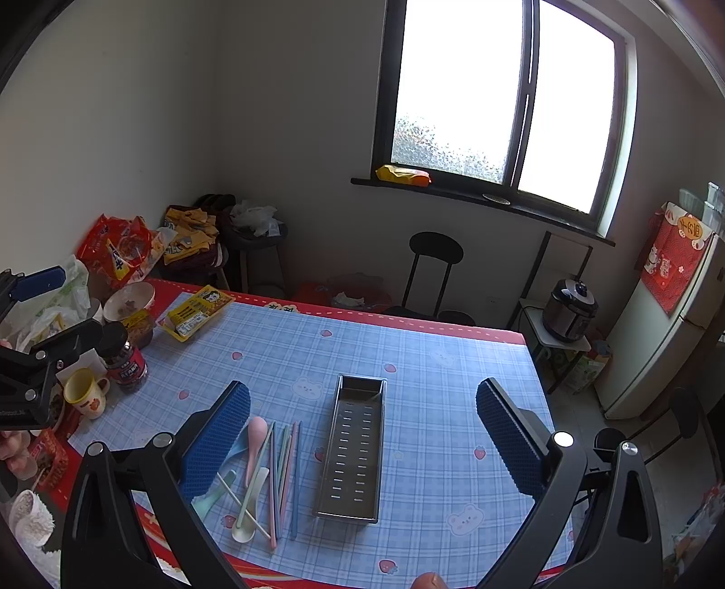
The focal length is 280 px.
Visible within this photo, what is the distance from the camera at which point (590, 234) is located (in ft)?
3.753

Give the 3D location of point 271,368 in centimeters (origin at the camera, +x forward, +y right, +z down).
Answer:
(58.3, -19.8, 14.7)

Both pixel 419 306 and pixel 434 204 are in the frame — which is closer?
pixel 434 204

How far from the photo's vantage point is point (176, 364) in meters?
0.547

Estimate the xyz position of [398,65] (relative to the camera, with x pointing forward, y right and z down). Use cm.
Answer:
(93.7, 17.2, -109.6)

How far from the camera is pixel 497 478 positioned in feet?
1.304

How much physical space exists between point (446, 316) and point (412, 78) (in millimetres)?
1275

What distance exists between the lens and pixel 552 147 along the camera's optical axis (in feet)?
3.492

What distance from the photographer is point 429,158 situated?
48.63 inches

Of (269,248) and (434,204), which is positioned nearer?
(434,204)

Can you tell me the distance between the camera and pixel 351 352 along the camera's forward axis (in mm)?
643

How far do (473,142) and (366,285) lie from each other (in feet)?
3.134

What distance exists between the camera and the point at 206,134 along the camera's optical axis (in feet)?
3.509

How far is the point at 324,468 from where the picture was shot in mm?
388

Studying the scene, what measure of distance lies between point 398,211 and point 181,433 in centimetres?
132.8

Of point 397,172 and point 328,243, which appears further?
point 328,243

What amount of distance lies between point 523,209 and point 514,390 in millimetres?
1018

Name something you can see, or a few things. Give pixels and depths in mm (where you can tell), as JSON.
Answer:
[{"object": "red snack bag", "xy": [119, 254]}, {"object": "blue plaid mat", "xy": [430, 371], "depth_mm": 611}, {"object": "bowl", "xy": [130, 301], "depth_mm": 671}, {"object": "yellow mug", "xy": [86, 392]}, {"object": "cream spoon", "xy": [243, 533]}, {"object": "teal spoon", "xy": [214, 497], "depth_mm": 335}]
